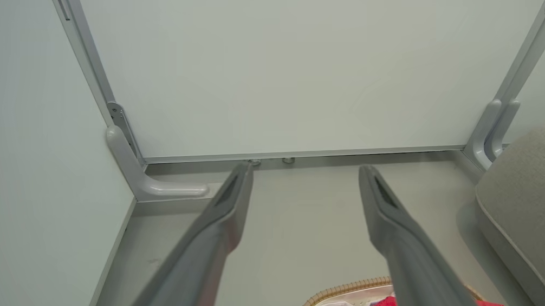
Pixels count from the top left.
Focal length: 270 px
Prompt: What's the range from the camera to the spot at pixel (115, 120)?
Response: Approximately 617 mm.

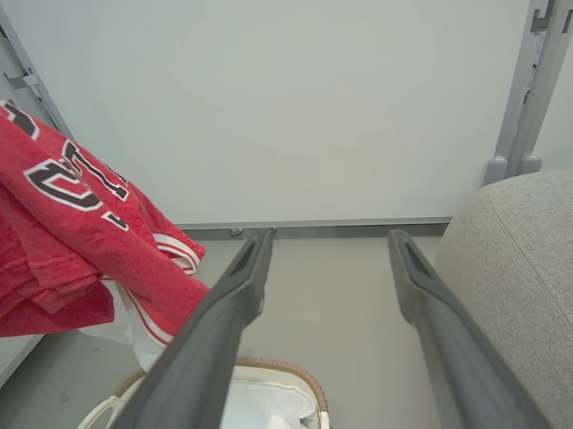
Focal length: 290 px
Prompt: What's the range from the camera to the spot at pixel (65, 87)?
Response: Approximately 660 mm.

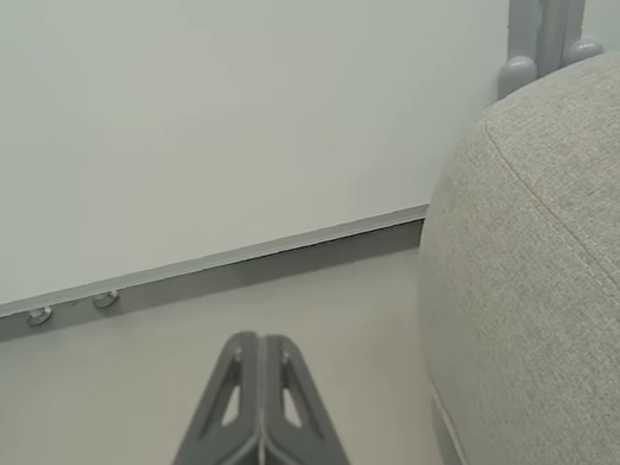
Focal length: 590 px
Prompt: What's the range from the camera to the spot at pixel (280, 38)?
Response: Approximately 614 mm.

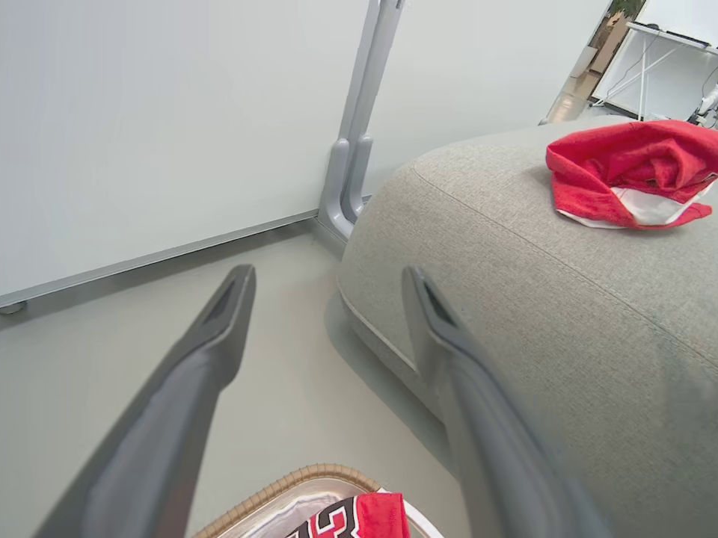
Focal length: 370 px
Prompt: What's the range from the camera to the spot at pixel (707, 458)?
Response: Approximately 312 mm.

